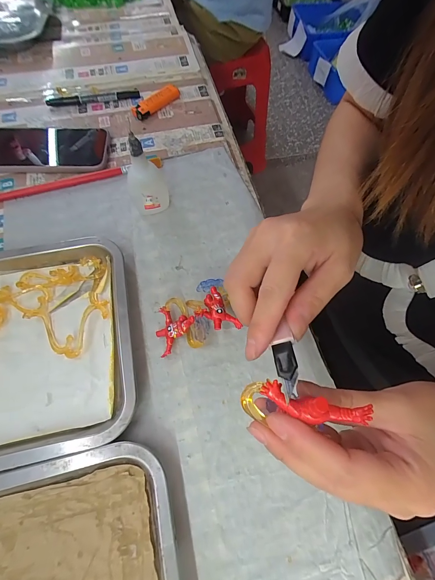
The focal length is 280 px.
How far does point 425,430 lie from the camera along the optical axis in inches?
5.46

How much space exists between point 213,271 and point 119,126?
28.8cm

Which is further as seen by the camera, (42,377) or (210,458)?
(42,377)

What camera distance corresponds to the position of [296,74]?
1915 millimetres

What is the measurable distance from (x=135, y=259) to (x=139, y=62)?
1.357 feet

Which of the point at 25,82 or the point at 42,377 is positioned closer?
the point at 42,377

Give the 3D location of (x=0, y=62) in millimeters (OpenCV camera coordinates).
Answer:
(-382, -402, 499)

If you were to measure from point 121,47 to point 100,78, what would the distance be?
10.3 centimetres

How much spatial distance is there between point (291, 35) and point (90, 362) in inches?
106.78

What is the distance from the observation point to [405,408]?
144 millimetres

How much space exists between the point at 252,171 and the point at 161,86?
1.045 m

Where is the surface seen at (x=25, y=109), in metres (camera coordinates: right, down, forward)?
(-0.299, -0.282, 0.441)

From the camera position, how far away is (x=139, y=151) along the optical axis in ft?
0.938

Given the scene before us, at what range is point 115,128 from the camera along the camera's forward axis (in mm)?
429

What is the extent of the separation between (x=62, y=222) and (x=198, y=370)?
0.828 feet

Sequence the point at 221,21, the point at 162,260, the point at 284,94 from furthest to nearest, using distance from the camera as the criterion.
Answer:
the point at 284,94
the point at 221,21
the point at 162,260

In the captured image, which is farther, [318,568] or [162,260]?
[162,260]

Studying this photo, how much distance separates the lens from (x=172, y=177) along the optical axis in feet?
1.255

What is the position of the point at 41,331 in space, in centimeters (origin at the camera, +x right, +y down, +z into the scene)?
(-18.0, 4.2, 29.0)

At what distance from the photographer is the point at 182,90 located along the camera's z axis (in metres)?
0.466

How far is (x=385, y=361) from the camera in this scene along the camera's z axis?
0.276 meters

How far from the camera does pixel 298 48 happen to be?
2027 millimetres

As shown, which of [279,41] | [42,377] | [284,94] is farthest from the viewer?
[279,41]
